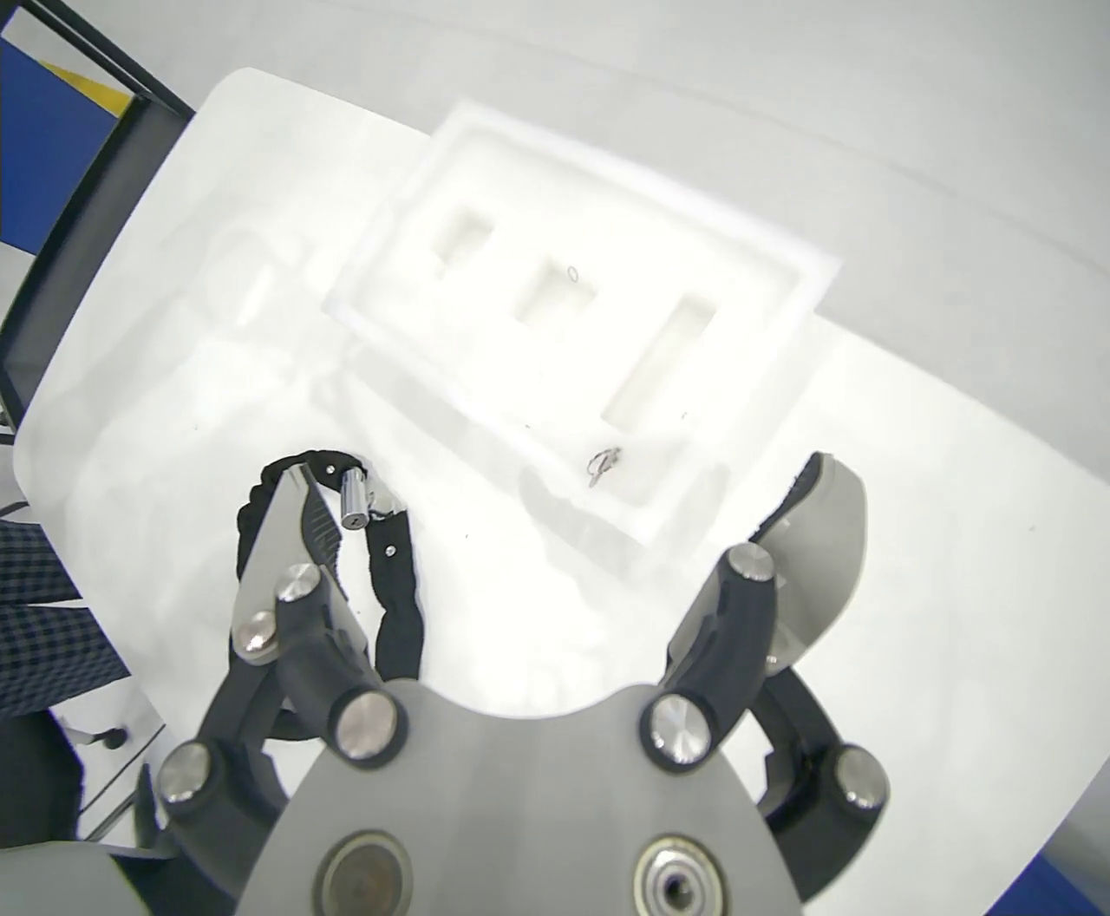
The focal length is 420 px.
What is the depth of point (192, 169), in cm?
45.2
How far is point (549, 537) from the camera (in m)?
0.297
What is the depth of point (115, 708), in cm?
106.9
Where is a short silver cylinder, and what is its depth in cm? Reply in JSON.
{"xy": [352, 491], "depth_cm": 30.4}
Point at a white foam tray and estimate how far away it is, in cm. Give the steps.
Position in the image: (572, 297)
Edges: (481, 425), (654, 173)
Size in pixels = sqrt((654 - 481)^2 + (425 - 173)^2) = 306 px
Physical size ≈ 20.4 cm
Depth = focal length * physical size / size in pixels = 420 * 20.4 / 306 = 28.0 cm
